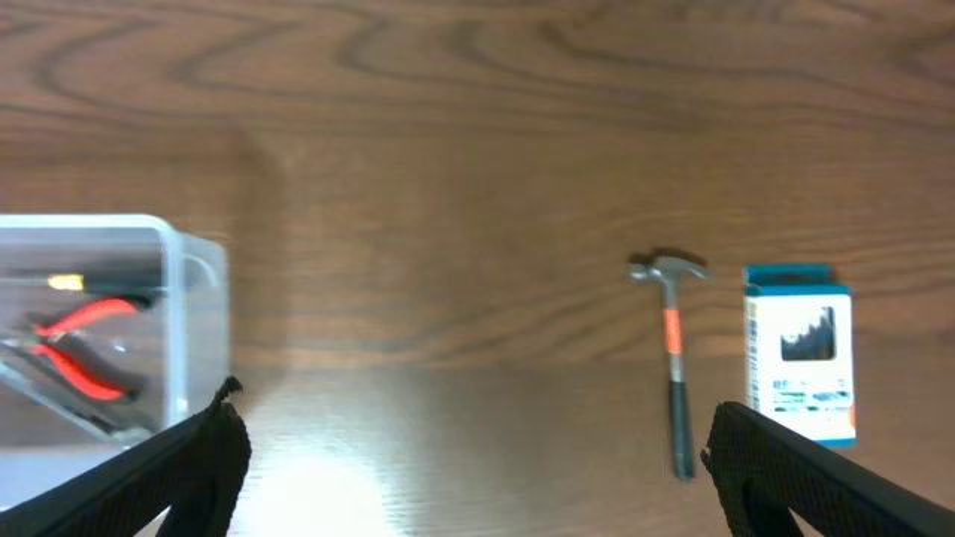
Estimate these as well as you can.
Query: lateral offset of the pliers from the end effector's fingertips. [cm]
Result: 34.6 centimeters left.
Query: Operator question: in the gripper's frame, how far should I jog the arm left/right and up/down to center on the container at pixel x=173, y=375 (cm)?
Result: 18.0 centimeters left, 10.8 centimeters down.
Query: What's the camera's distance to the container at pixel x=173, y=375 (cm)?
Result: 28.8 centimeters.
